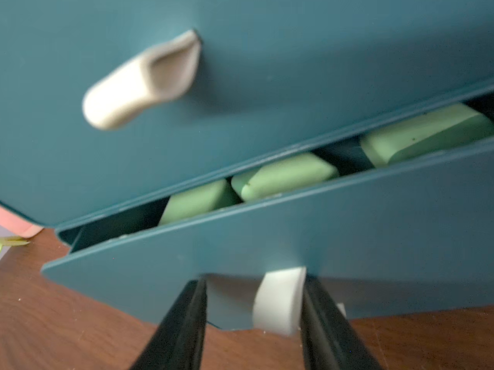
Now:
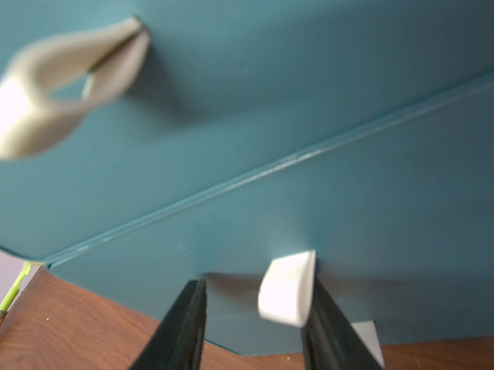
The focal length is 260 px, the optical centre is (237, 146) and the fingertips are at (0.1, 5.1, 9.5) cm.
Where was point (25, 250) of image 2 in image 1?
[45, 218]
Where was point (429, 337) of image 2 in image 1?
[387, 312]
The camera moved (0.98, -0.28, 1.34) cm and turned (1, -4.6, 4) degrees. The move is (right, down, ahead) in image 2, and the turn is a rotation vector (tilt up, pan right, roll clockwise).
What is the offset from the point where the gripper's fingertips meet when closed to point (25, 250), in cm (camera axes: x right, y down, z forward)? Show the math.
In image 1: (45, 218)
Lens distortion: small
With the camera's turn undone = (45, 218) rotated by (-1, 4.6, -4) degrees = (80, 231)
Parallax in x = 80 - 25 = 55 px
Pixels from centre = 80 - 237 = -157 px
Depth = (focal length * move right - pixels from centre * move ahead) / parallax = (260 * 0.98 - (-157) * 1.34) / 55 = (254.8 - (-210.38)) / 55 = 465.18 / 55 = 8.5 cm
Right of the camera: about -6.9 cm
Down from the camera: about 3.2 cm
Offset = (right, down, depth) - fingertips = (-6.9, 3.2, 8.5) - (0.1, 5.1, 9.5) = (-7.0, -1.9, -1.0) cm
Between the fingers? no
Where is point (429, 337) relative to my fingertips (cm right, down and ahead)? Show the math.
In image 1: (387, 312)
Lens distortion: small
With the camera's turn undone = (387, 312) rotated by (-1, 4.6, -4) degrees = (431, 315)
Parallax in y = 315 - 337 = -22 px
Pixels from centre = 315 - 146 = 169 px
Depth = (focal length * move down - pixels from centre * move ahead) / parallax = (260 * (-0.28) - 169 * 1.34) / (-22) = (-72.8 - 226.46) / (-22) = -299.26 / (-22) = 13.6 cm
Right of the camera: about 10.1 cm
Down from the camera: about 9.4 cm
Offset = (right, down, depth) - fingertips = (10.1, 9.4, 13.6) - (0.1, 5.1, 9.5) = (10.0, 4.3, 4.1) cm
Between the fingers? no
